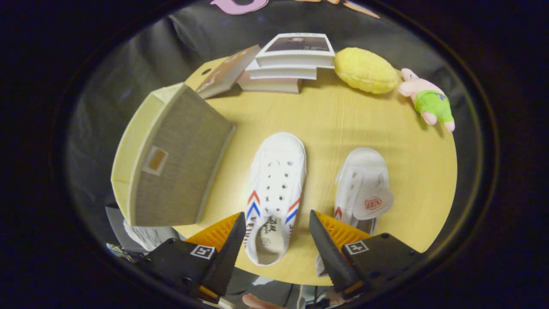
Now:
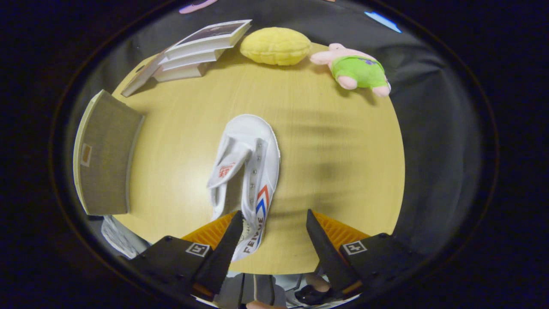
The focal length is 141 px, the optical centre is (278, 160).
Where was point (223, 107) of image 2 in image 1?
[334, 133]
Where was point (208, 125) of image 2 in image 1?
[321, 150]
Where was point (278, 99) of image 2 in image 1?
[380, 131]
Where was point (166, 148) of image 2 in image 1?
hidden
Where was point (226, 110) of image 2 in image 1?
[338, 136]
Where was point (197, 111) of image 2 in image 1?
[305, 133]
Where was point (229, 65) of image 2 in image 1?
[323, 86]
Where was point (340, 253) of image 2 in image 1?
on the gripper
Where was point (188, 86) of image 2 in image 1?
[285, 102]
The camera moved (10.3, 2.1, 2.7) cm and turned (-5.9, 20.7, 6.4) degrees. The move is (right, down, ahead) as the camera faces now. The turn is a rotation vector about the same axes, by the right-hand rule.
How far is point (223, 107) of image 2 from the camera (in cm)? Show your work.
Same point in image 1: (334, 133)
Lens distortion: too large to triangulate
Depth ≈ 22.4 cm
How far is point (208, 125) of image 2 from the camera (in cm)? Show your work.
Same point in image 1: (321, 150)
Lens distortion: too large to triangulate
Depth ≈ 21.2 cm
